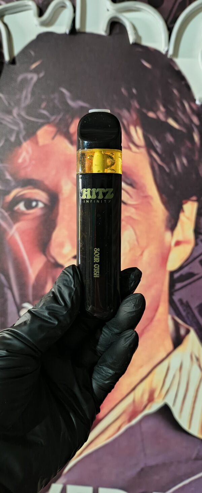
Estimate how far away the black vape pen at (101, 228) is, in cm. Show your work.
Edge pixels: (98, 110), (98, 317)
Physical size across the view ≈ 10.8 cm
Size in the image = 317 − 110 = 207 px
Focal length ≈ 310 px
Distance = focal length × physical size / size in the image = 310 × 10.8 / 207 = 16.2 cm
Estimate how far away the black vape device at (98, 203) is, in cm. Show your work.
Edge pixels: (99, 111), (98, 317)
Physical size across the view ≈ 10.8 cm
Size in the image = √((99 − 98)² + (317 − 111)²) = 206 px
Distance = focal length × physical size / size in the image = 310 × 10.8 / 206 = 16.3 cm
